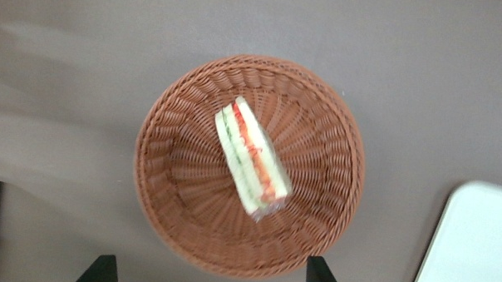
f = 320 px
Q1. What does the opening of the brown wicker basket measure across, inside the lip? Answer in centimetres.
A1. 27 cm

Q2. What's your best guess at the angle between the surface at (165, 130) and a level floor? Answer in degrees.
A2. 62 deg

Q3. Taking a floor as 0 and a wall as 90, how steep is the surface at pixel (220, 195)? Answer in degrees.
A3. 2 deg

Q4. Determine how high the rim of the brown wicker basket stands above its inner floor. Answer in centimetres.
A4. 5 cm

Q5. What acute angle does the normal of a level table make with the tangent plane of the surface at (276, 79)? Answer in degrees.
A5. 26 deg

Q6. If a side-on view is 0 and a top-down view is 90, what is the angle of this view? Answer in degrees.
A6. 82 deg

